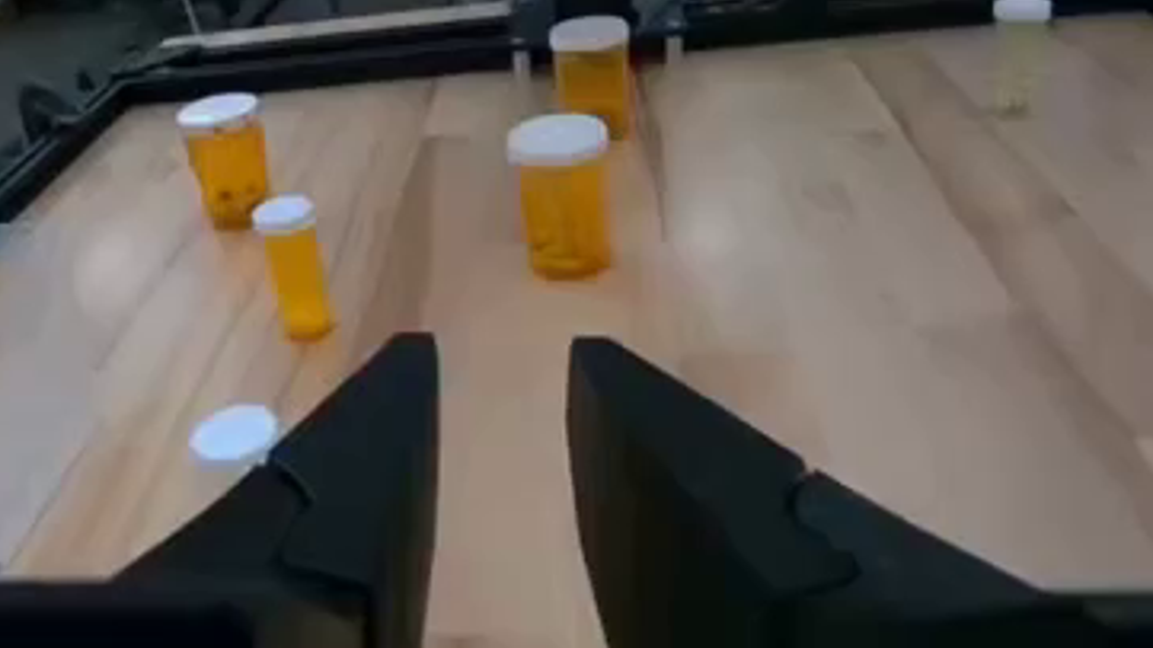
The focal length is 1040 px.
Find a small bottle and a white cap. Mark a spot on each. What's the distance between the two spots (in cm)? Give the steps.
Small bottle: pixel (285, 221), depth ≈ 43.4 cm
White cap: pixel (563, 138), depth ≈ 46.0 cm
Gap in the image plane ≈ 12.5 cm
Depth gap = 46.0 − 43.4 = 2.6 cm
Straight-line distance = √(gap in the image plane² + depth gap²) = √(12.5² + 2.6²) = 12.8 cm
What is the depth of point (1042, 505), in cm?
31.7
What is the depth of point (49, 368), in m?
0.47
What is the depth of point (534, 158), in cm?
45.5
